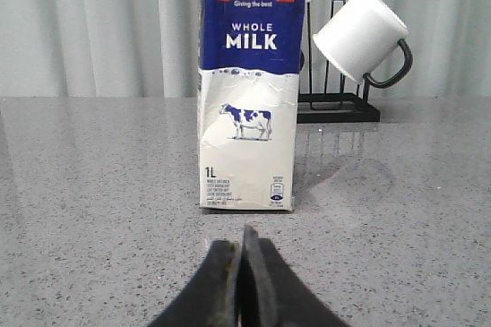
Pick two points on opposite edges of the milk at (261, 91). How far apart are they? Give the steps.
True size ~ 7.3 cm
Edges: (197, 91), (297, 91)
Size in pixels = 297 - 197 = 100 px
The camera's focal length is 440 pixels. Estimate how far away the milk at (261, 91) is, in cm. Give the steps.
Depth = focal length * true size / size in pixels = 440 * 7.3 / 100 = 32.1 cm
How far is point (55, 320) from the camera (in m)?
0.240
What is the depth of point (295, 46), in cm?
30.6
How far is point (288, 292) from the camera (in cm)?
8.7
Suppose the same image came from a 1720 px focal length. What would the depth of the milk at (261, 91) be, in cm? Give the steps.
Depth = focal length * true size / size in pixels = 1720 * 7.3 / 100 = 125.6 cm
